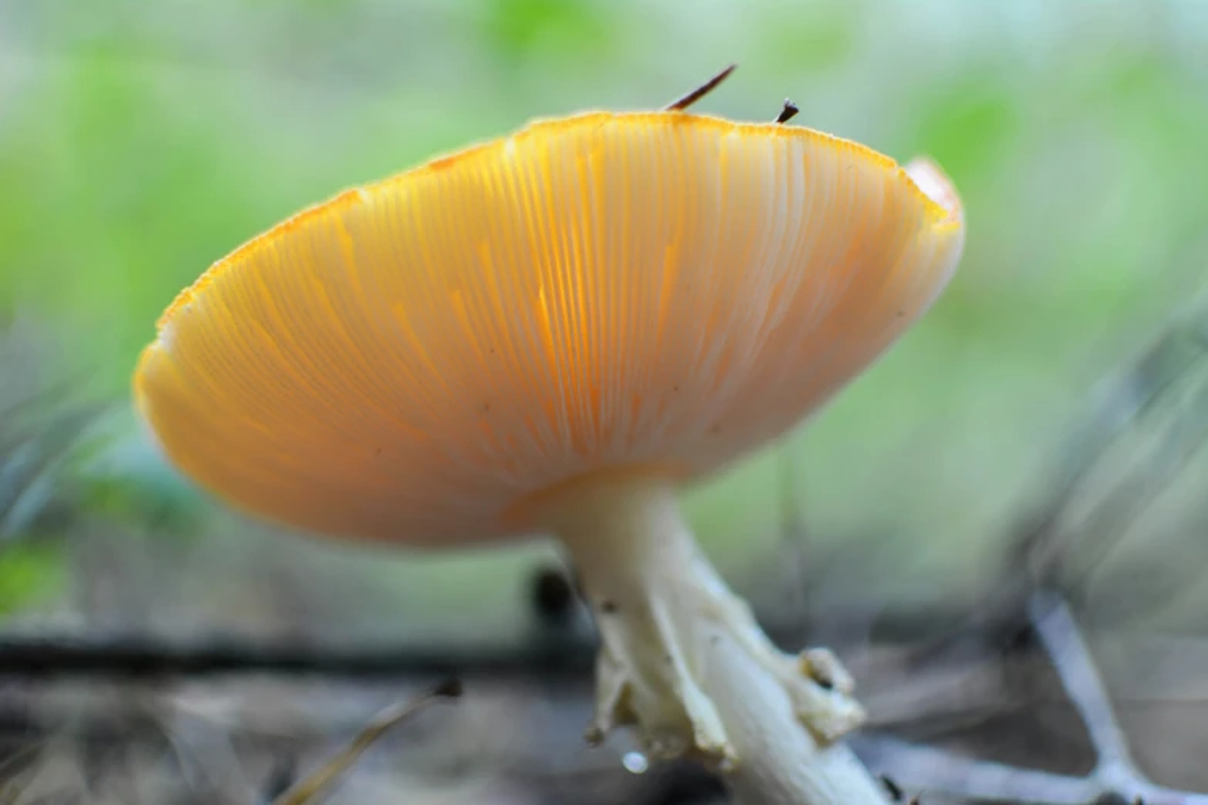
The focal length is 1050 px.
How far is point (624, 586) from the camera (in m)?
0.14
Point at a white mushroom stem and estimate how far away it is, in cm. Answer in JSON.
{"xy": [699, 653], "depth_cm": 13.1}
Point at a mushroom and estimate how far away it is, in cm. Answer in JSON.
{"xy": [573, 381], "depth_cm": 11.5}
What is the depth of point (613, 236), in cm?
9.9
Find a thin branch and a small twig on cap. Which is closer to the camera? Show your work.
Thin branch: pixel (1080, 677), depth ≈ 17.1 cm
Small twig on cap: pixel (699, 91), depth ≈ 11.7 cm
Compare the depths: 11.7 < 17.1
Answer: small twig on cap
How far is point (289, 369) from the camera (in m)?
0.11
